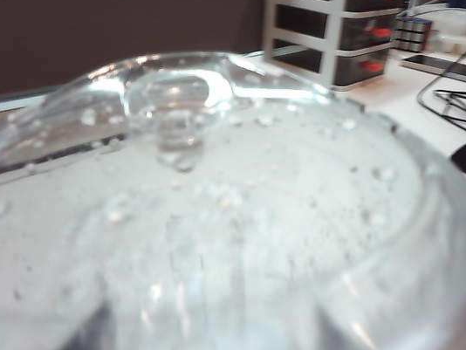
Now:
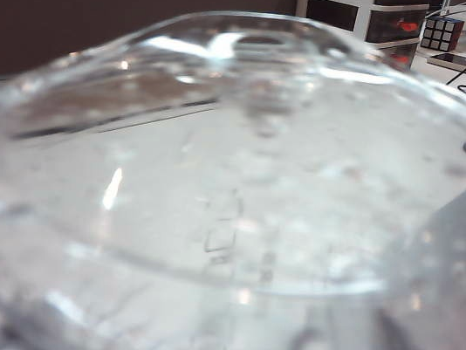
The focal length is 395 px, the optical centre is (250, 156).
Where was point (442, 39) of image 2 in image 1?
[412, 40]
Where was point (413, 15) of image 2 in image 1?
[384, 20]
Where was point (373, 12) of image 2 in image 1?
[343, 19]
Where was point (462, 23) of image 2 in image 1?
[430, 23]
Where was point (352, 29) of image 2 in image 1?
[323, 36]
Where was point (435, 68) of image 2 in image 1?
[407, 71]
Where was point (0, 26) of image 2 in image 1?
out of view
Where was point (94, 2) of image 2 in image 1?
[43, 21]
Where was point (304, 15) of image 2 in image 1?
[272, 23]
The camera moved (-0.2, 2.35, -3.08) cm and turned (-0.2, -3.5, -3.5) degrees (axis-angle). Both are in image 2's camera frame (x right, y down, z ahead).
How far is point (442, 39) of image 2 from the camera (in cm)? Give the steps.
In image 1: (412, 40)
Lens distortion: small
With the camera's turn undone = (412, 40) rotated by (0.2, 3.5, 3.5) degrees = (448, 46)
Parallax in y = 46 - 39 = 7 px, too small to triangulate
Depth ~ 80.4 cm
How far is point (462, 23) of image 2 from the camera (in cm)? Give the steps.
In image 1: (430, 23)
Lens distortion: small
With the camera's turn undone = (430, 23) rotated by (0.2, 3.5, 3.5) degrees = (468, 30)
Parallax in y = 30 - 23 = 7 px, too small to triangulate
Depth ~ 79.6 cm
